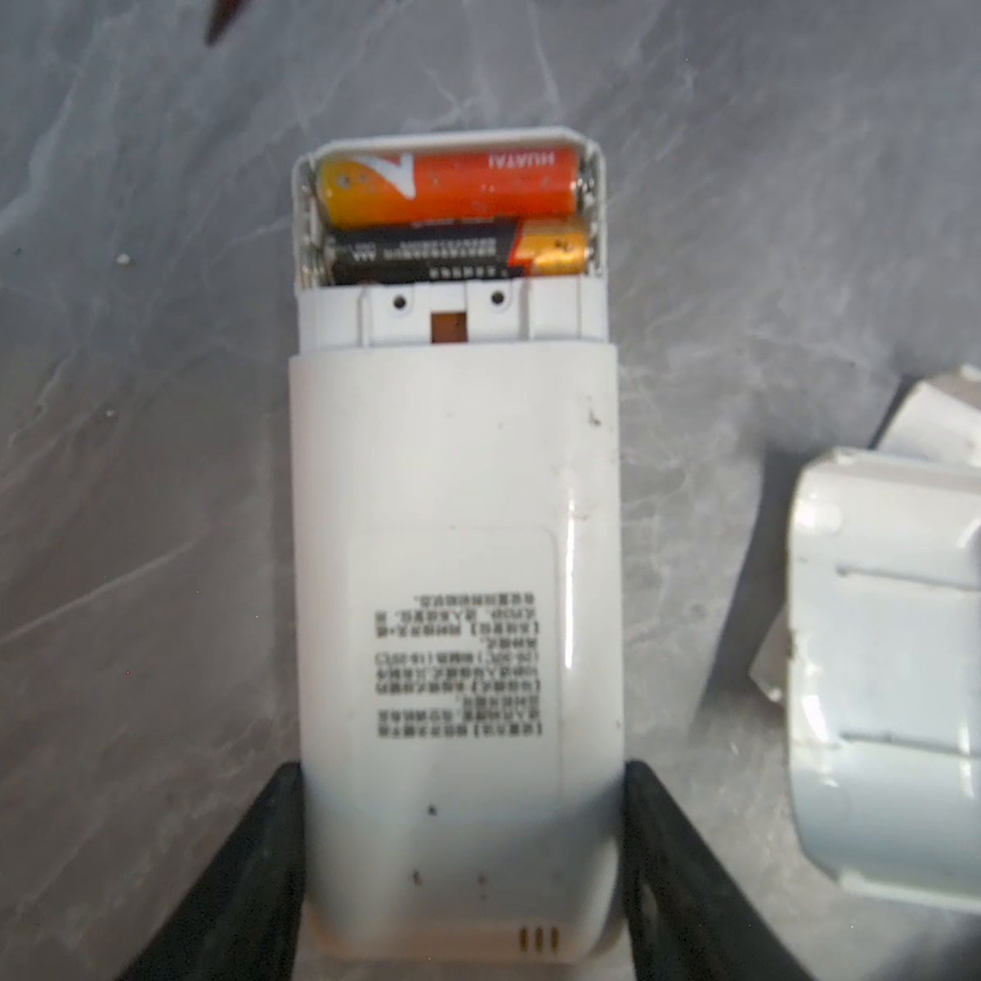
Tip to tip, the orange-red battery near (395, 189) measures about 43 mm.
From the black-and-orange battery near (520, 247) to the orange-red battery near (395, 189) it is 22 mm.
